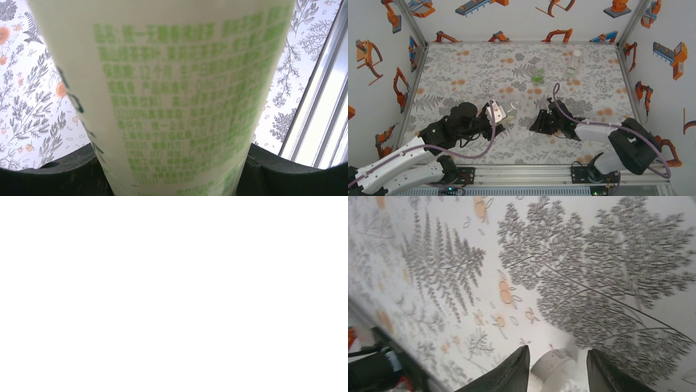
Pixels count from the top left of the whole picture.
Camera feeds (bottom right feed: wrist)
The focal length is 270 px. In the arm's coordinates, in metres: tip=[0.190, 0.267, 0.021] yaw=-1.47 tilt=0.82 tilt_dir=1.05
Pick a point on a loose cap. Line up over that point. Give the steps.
Loose cap: pixel (555, 367)
Spot straight below the gripper: (558, 353)
Gap right in the picture: about 0.002 m
Gap up in the picture: about -0.005 m
Picture right, in the arm's axes = (cos(yaw), sin(yaw)) = (cos(-1.47), sin(-1.47)) = (0.101, -0.995)
Picture up, in the arm's axes = (-sin(yaw), cos(yaw)) = (0.995, 0.101)
Move = gap right * picture right + gap up * picture up = 0.002 * (0.101, -0.995) + (-0.005) * (0.995, 0.101) = (-0.005, -0.002) m
Target = tip + move = (0.190, 0.267) + (-0.005, -0.002) = (0.185, 0.265) m
Length of the move = sqrt((-0.005)^2 + (-0.002)^2) = 0.005 m
Lined up before the move (within 0.02 m)? 0.005 < 0.02, so yes
